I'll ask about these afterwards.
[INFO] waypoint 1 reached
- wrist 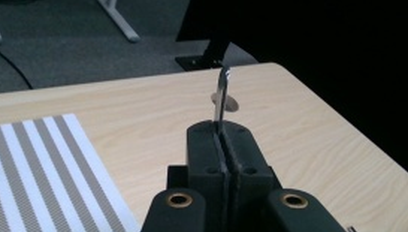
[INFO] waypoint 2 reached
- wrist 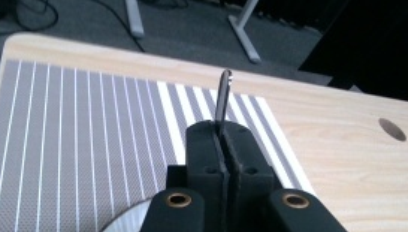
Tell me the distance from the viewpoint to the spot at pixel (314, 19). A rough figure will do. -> 110 inches
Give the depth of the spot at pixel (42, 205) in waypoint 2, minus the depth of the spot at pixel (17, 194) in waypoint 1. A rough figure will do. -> -3 inches
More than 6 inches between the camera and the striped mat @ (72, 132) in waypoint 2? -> Yep
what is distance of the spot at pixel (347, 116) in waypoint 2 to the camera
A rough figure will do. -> 20 inches
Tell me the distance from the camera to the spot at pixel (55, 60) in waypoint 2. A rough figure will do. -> 13 inches
